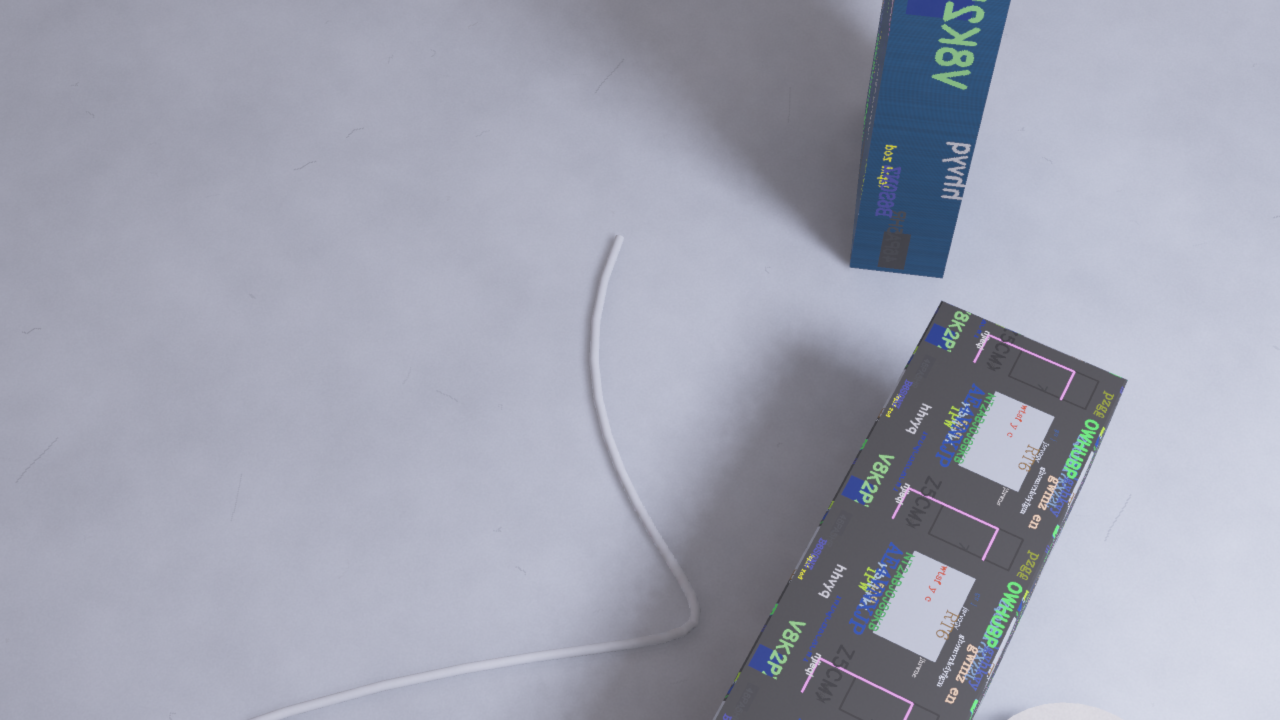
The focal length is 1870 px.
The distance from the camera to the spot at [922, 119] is 0.628 metres.
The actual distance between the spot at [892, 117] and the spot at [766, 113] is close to 0.123 metres.
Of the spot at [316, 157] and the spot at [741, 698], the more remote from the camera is the spot at [316, 157].
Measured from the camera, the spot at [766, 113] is 0.746 metres away.
